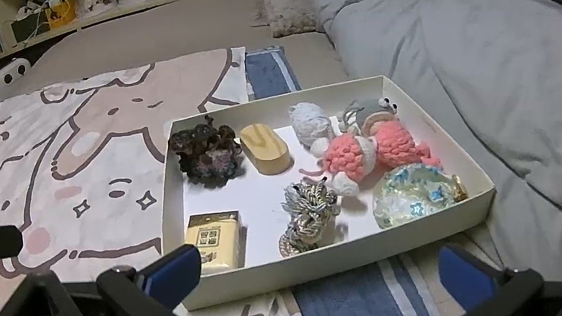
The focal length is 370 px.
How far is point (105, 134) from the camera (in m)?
0.55
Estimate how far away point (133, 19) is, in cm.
103.8
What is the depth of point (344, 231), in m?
0.37
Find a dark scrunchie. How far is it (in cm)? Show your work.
Location: (208, 153)
Edge pixels: (194, 126), (224, 185)
Apparent size = √((224 − 194)² + (185 − 126)²) = 66 px
Actual size ≈ 8.1 cm
Depth = focal length × actual size / apparent size = 370 × 8.1 / 66 = 45.4 cm
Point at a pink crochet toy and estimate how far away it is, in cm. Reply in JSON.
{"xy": [365, 153], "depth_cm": 40.4}
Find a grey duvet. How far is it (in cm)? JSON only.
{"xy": [541, 48], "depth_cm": 37.4}
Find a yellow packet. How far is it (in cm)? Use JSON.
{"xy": [214, 241], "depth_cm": 33.8}
